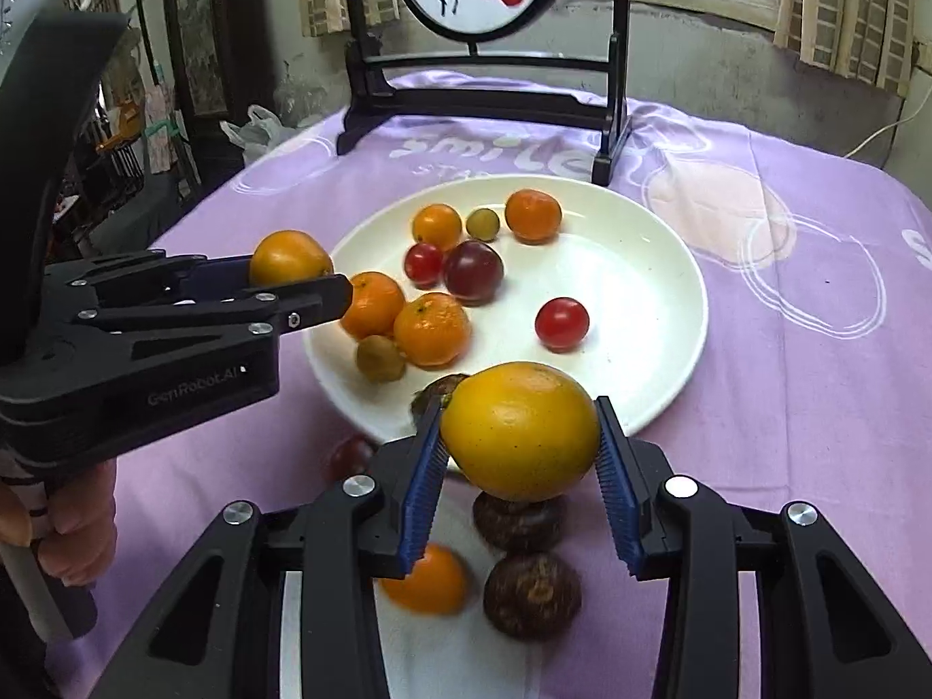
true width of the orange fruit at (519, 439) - 0.037 meters
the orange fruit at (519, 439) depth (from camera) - 0.093 meters
